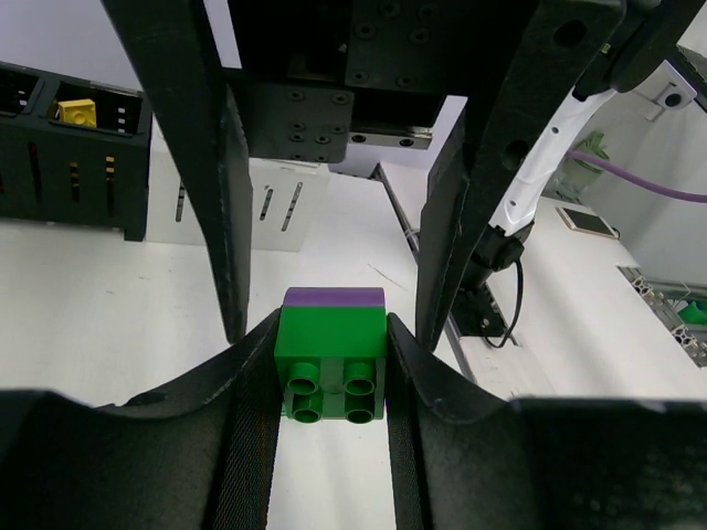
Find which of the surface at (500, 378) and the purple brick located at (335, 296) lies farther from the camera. the surface at (500, 378)
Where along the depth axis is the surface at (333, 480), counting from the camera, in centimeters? 39.0 cm
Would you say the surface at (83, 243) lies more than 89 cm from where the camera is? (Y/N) N
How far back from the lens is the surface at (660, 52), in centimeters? 34.0 cm
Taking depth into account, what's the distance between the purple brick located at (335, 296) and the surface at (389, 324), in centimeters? 1.9 cm
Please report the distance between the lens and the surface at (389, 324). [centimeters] 12.9 cm
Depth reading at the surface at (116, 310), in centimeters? 42.6 cm
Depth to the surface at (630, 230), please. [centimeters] 124.6 cm
